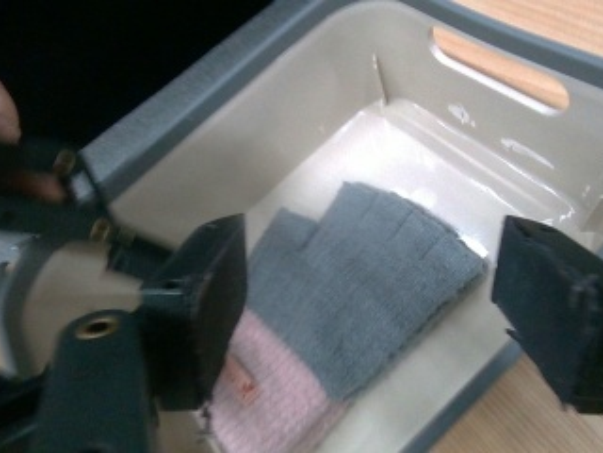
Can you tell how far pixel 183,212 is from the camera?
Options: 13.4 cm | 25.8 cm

25.8 cm

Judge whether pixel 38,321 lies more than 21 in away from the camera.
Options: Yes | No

No

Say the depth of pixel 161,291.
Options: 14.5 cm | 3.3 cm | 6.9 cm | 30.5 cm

6.9 cm

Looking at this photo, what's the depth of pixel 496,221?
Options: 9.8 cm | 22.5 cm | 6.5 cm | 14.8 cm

22.5 cm

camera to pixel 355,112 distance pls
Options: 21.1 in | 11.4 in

11.4 in

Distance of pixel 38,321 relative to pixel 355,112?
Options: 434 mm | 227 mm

227 mm

